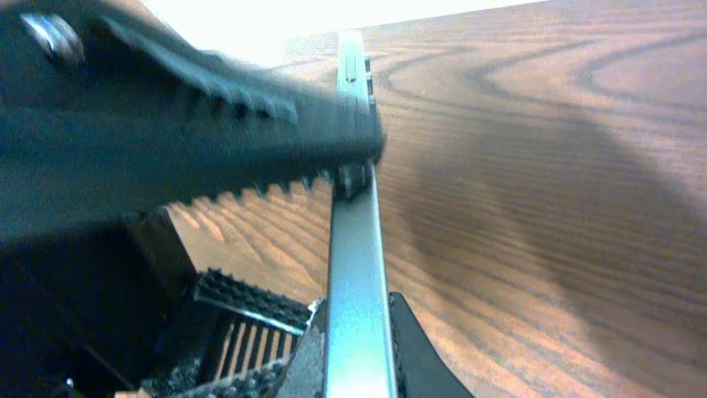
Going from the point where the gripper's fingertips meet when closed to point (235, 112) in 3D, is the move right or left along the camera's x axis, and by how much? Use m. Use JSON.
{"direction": "left", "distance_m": 0.021}

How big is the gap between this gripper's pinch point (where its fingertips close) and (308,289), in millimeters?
228

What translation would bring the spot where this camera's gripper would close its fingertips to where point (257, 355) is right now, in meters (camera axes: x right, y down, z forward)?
(-0.032, 0.021, 0.030)

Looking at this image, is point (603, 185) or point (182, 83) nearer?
point (182, 83)

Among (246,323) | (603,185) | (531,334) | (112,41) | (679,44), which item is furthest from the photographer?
(679,44)

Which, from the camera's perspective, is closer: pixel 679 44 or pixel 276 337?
pixel 276 337

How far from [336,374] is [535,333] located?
0.20m

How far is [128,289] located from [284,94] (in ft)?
0.28

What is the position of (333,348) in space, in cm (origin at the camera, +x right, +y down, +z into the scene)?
(-0.3, 2.7, 6.4)

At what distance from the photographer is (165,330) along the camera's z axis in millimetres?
128

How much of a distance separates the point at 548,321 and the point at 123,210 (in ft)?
0.77

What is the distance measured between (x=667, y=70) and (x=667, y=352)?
19.9 cm

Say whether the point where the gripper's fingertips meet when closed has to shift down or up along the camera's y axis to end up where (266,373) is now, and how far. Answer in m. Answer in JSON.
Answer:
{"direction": "down", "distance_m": 0.021}

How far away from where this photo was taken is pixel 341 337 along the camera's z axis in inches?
2.55

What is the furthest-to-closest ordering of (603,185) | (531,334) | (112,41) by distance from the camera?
(603,185) → (531,334) → (112,41)

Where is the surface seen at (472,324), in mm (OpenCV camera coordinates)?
(80, 83, 234)

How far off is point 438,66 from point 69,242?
1.213 feet

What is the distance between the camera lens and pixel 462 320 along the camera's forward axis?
9.38 inches

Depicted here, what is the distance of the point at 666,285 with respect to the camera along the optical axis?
195mm

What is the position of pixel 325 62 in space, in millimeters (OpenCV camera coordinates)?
(-36, -193, 512)

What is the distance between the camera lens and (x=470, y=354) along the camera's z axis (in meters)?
0.23

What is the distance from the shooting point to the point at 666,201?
0.21 m

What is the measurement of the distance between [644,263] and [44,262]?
270 mm

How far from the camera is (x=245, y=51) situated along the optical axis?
0.69 meters

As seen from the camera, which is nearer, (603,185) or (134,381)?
(134,381)

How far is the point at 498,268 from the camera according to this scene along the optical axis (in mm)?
244

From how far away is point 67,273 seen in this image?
3.41 inches
